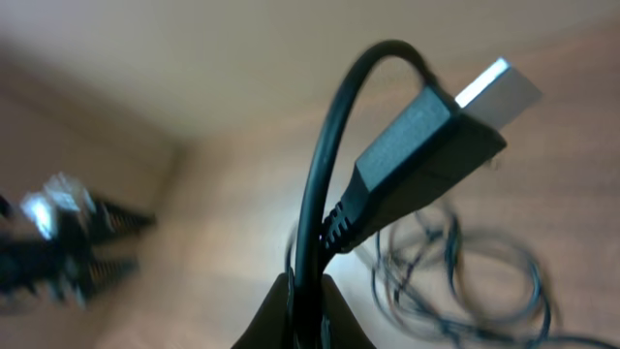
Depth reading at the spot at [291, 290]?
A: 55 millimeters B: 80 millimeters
B

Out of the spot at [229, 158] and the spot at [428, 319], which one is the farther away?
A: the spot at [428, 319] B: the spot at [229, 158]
B

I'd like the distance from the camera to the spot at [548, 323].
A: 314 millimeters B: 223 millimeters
A

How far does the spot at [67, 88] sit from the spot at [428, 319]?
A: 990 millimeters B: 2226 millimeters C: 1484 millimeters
A

